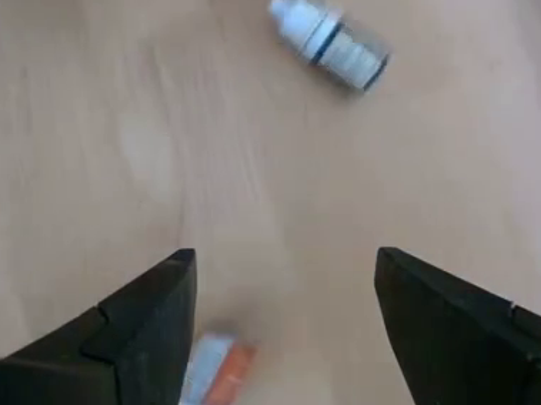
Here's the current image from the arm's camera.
the tiny bottle near <209, 384> camera distance = 15.6 cm
the tiny bottle near <209, 384> → the spot at <498, 164> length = 14.8 cm
camera range to the spot at <271, 251> = 17.4 cm
